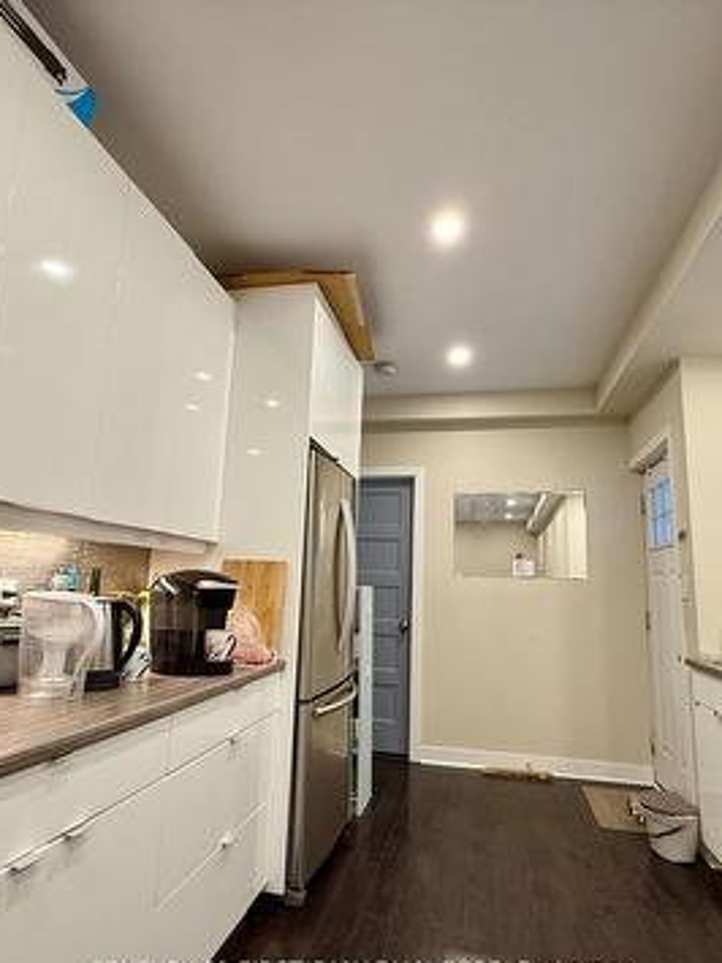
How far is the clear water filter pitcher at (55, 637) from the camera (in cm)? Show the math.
Edge pixels: (59, 591), (59, 697)
True size: about 27.3 cm
Size in pixels = 697 - 591 = 106 px
Focal length: about 530 px
Depth = focal length * true size / size in pixels = 530 * 27.3 / 106 = 136.5 cm
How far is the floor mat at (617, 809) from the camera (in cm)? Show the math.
Edge pixels: (583, 787), (644, 832)
True size: about 45.5 cm
Size in pixels = sqrt((644 - 583)^2 + (832 - 787)^2) = 76 px
Depth = focal length * true size / size in pixels = 530 * 45.5 / 76 = 317.3 cm
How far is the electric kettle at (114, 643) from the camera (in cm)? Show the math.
Edge pixels: (118, 596), (109, 689)
True size: about 26.9 cm
Size in pixels = sqrt((118 - 109)^2 + (689 - 596)^2) = 93 px
Depth = focal length * true size / size in pixels = 530 * 26.9 / 93 = 153.3 cm
